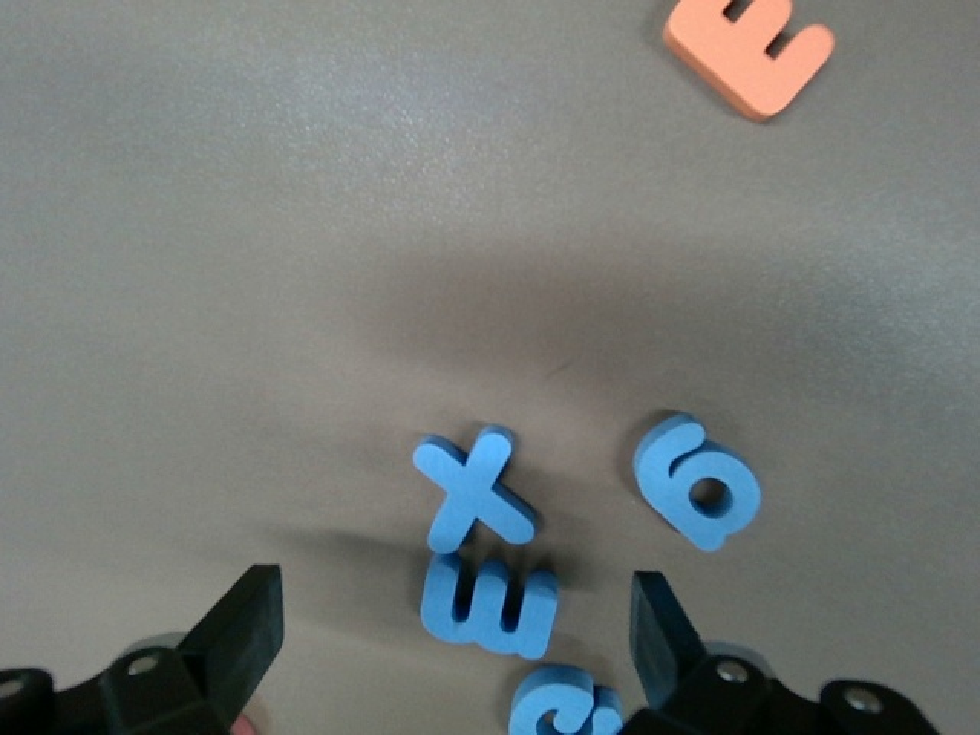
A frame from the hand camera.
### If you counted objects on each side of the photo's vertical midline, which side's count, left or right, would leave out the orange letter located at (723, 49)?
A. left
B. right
A. left

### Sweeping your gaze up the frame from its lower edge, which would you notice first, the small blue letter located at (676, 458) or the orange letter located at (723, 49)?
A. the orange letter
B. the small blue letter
B. the small blue letter

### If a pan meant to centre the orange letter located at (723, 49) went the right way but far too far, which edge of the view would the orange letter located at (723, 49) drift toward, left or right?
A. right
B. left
B. left

